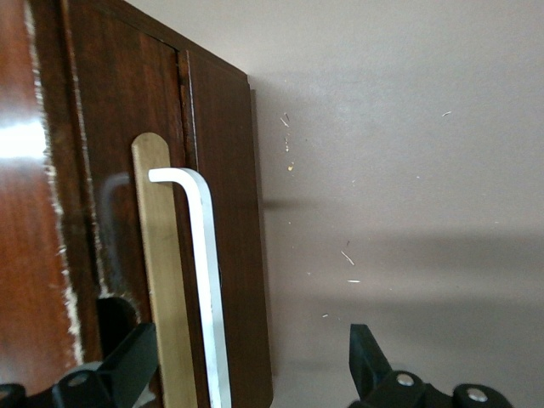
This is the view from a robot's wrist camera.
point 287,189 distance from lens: 12.6 inches
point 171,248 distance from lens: 7.8 inches
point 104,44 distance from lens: 6.2 inches
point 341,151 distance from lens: 11.8 inches
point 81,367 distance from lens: 5.7 inches
